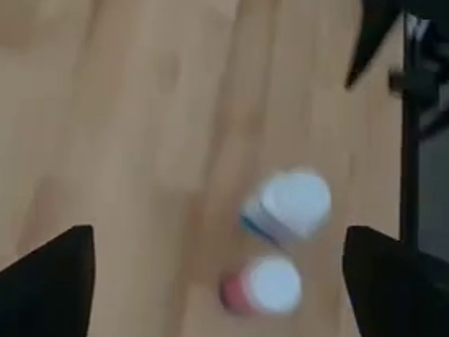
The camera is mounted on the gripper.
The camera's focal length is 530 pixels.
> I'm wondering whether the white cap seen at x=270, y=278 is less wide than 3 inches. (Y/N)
Y
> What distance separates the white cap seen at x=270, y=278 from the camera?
38.1 centimetres
